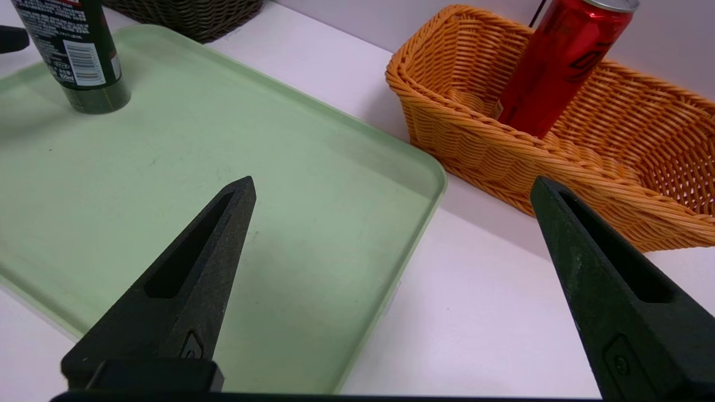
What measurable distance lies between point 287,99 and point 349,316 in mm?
234

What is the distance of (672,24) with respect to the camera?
32.4 cm

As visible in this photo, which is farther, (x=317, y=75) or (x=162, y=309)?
(x=317, y=75)

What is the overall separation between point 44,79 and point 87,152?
4.42 inches

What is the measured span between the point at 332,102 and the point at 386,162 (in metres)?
0.102

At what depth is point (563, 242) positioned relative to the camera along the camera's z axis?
0.315 ft

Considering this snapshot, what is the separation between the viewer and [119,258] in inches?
9.55

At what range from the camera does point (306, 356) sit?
0.223 meters

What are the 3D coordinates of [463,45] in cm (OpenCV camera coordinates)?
(11.2, -17.3, 39.4)

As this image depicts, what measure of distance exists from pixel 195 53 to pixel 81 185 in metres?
0.194

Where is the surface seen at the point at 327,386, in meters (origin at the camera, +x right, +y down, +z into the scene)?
(-0.020, 0.109, 0.215)

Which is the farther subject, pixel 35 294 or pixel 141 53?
pixel 141 53

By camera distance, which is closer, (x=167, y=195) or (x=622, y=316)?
(x=622, y=316)

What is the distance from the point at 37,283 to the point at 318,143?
226 mm

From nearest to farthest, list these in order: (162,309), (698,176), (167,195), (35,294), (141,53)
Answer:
1. (162,309)
2. (35,294)
3. (167,195)
4. (698,176)
5. (141,53)

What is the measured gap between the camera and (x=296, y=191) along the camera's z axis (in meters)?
0.301

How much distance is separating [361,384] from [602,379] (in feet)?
0.549

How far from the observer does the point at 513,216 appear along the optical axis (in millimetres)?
324

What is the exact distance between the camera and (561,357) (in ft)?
0.820

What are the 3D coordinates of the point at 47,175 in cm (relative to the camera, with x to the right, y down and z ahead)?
(-23.9, -2.2, 27.4)

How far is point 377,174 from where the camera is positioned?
32.6 centimetres

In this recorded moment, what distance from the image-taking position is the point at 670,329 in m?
0.064

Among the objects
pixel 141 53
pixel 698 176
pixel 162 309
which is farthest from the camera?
pixel 141 53
